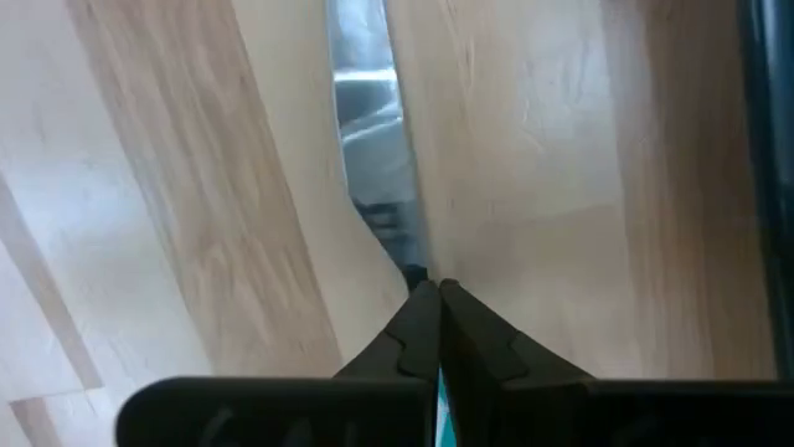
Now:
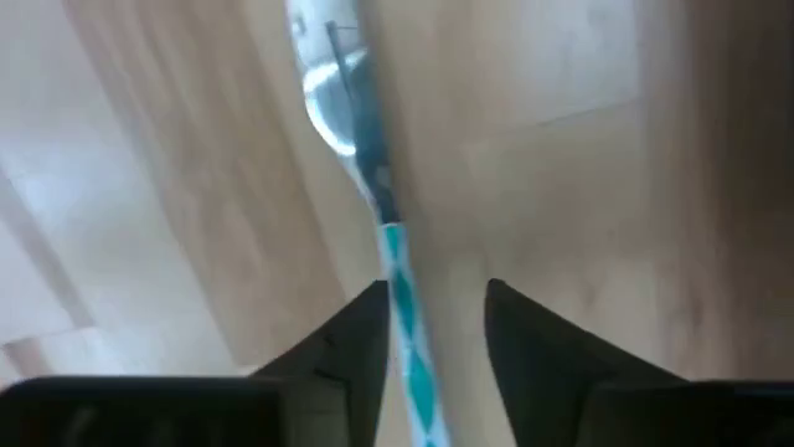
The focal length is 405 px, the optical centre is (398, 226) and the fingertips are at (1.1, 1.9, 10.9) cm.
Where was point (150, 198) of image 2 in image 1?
[161, 258]
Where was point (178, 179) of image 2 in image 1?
[192, 254]
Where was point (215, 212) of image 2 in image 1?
[225, 286]
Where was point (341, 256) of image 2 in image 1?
[341, 327]
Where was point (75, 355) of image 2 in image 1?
[79, 416]
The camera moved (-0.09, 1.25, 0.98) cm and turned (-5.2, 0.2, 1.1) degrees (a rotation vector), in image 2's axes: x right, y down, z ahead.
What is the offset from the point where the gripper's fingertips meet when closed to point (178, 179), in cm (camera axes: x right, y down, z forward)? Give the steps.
Same point in image 1: (192, 254)
Lens distortion: small
With the camera's turn undone = (192, 254) rotated by (5.2, -0.2, -1.1) degrees = (191, 221)
Disparity in y = 221 - 179 = 42 px
Pixels from centre = 221 - 226 = -5 px
Depth = (focal length × move down - pixels from centre × move ahead) / disparity = (405 × 1.25 - (-5) × 0.98) / 42 = (506.25 - (-4.9)) / 42 = 511.15 / 42 = 12.2 cm
Right of the camera = (x - centre x) × depth / focal length = (178 - 398) × 12.2 / 405 = -6.6 cm
Down from the camera = (y - centre y) × depth / focal length = (179 - 226) × 12.2 / 405 = -1.4 cm
From the fingertips = (right, down, depth) - fingertips = (-6.6, -1.4, 12.2) - (1.1, 1.9, 10.9) = (-7.7, -3.3, 1.3) cm
Would closing now pinch that exact spot? no
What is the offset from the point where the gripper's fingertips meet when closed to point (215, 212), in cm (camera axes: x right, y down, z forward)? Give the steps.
Same point in image 1: (225, 286)
Lens distortion: small
With the camera's turn undone = (225, 286) rotated by (5.2, -0.2, -1.1) degrees = (226, 252)
Disparity in y = 252 - 212 = 40 px
Pixels from centre = 252 - 226 = 26 px
Depth = (focal length × move down - pixels from centre × move ahead) / disparity = (405 × 1.25 - 26 × 0.98) / 40 = (506.25 - 25.48) / 40 = 480.77 / 40 = 12.0 cm
Right of the camera = (x - centre x) × depth / focal length = (215 - 398) × 12.0 / 405 = -5.4 cm
Down from the camera = (y - centre y) × depth / focal length = (212 - 226) × 12.0 / 405 = -0.4 cm
From the fingertips = (right, down, depth) - fingertips = (-5.4, -0.4, 12.0) - (1.1, 1.9, 10.9) = (-6.5, -2.3, 1.1) cm
Would closing now pinch that exact spot? no
